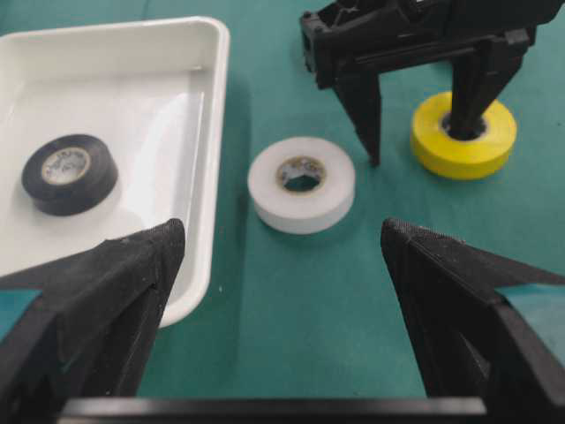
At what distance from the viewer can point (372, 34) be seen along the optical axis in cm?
30.5

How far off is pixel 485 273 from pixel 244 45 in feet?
1.486

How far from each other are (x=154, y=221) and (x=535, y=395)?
1.141 feet

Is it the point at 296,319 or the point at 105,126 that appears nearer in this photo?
the point at 296,319

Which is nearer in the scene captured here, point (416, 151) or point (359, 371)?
point (359, 371)

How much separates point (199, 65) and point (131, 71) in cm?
6.2

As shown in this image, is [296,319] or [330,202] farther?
[330,202]

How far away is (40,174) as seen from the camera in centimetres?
41.8

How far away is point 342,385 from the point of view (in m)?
0.325

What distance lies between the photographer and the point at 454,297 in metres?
0.113

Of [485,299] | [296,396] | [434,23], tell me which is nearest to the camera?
[485,299]

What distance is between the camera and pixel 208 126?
413 mm

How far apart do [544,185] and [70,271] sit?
1.211ft

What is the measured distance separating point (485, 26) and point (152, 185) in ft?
0.844

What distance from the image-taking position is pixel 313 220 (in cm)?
37.9

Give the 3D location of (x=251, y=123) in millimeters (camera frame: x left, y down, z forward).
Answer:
(19, -69, 463)

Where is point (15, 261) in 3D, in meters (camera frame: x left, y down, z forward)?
(0.184, 0.038, 0.399)

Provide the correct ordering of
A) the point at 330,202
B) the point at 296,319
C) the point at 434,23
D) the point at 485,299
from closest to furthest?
the point at 485,299 < the point at 434,23 < the point at 296,319 < the point at 330,202

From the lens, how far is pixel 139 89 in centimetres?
50.0

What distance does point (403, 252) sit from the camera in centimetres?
14.3

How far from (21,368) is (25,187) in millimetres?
357

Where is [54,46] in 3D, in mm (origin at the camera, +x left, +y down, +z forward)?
(195, -143, 497)

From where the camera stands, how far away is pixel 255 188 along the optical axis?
1.298ft
